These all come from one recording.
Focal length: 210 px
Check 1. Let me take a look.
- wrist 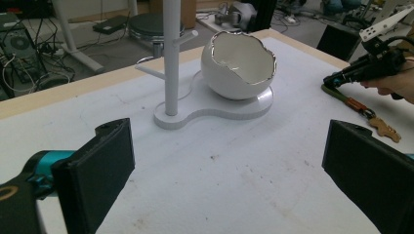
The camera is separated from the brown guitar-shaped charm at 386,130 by 399 mm.
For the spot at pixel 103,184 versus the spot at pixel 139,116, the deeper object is the spot at pixel 139,116.
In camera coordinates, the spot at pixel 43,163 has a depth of 67 mm.
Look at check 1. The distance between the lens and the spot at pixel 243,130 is 364 mm.
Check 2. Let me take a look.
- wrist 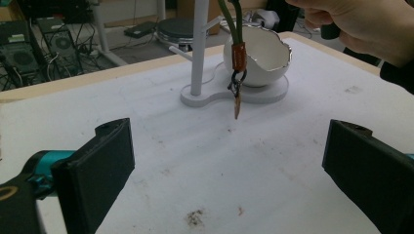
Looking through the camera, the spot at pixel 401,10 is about 201 mm away.
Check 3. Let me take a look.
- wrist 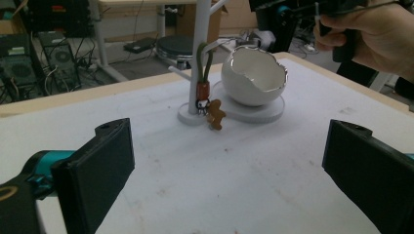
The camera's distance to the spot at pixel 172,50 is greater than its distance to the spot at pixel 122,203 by 951 mm.
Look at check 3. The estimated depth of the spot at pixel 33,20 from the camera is 2199 mm.
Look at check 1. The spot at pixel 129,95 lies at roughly 399 mm from the camera.
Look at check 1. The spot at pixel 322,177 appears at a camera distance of 307 mm.
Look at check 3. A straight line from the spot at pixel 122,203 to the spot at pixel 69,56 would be 1558 mm long.
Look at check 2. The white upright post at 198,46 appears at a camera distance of 342 mm.
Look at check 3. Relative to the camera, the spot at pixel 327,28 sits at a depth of 263 mm.
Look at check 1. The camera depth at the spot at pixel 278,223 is 251 mm.
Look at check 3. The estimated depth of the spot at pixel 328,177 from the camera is 336 mm.
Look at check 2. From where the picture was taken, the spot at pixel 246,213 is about 253 mm away.
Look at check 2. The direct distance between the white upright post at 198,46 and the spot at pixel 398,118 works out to 431 mm.
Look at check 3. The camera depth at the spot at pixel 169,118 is 412 mm.
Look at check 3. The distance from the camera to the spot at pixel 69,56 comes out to 1460 mm.
